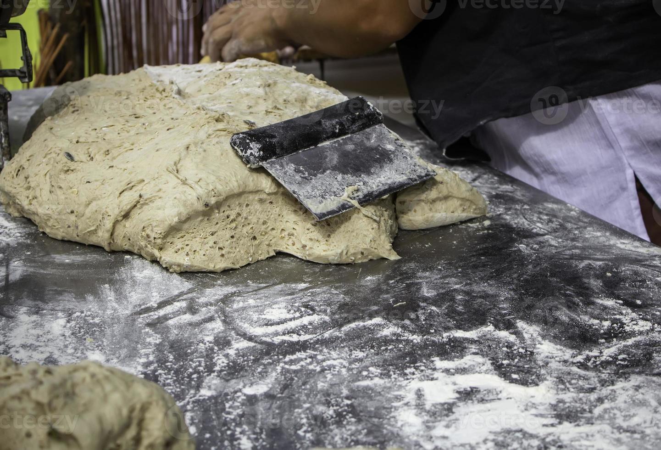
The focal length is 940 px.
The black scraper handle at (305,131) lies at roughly 0.755 m from the camera.
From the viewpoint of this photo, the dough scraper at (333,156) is 0.751 m away.
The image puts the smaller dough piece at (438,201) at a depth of 0.791 m.
